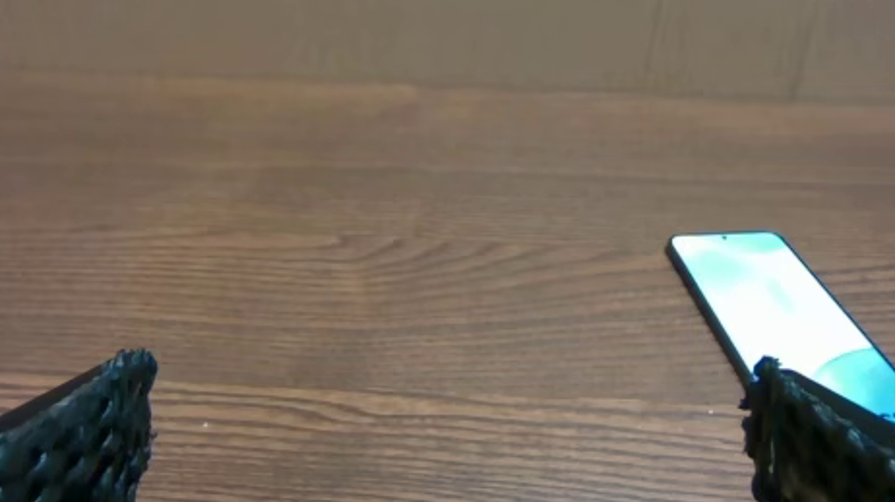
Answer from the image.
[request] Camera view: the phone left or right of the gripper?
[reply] right
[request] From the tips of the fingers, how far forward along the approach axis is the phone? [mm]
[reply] 199
